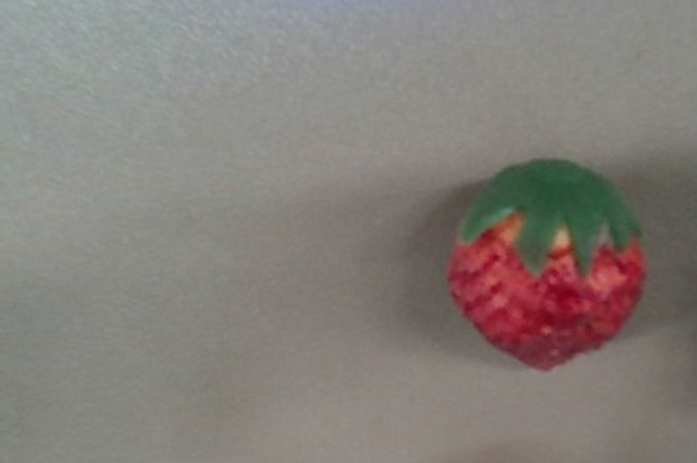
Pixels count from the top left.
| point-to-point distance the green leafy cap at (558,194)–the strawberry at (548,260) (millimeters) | 11 |
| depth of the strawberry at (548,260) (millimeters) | 116 |
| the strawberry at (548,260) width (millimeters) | 30 |
